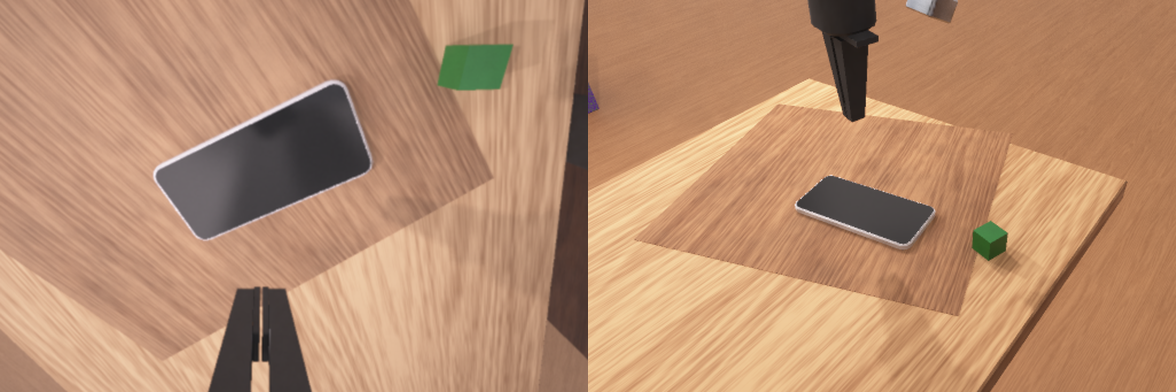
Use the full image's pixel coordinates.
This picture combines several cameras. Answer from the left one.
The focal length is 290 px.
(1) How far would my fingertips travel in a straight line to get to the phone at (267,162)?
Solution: approximately 121 millimeters
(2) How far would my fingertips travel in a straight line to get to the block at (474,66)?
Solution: approximately 181 millimeters
